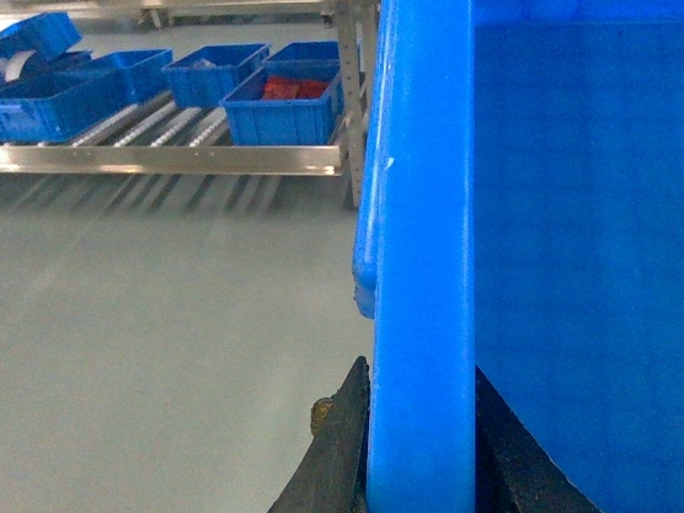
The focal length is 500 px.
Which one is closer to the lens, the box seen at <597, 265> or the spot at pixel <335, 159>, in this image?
the box seen at <597, 265>
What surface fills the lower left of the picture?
a plain grey floor
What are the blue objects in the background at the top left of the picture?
open plastic bins
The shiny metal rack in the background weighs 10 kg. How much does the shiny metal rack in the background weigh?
The metal rack weighs 10 kg.
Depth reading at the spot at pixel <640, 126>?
0.250 m
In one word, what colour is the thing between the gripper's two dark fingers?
Blue
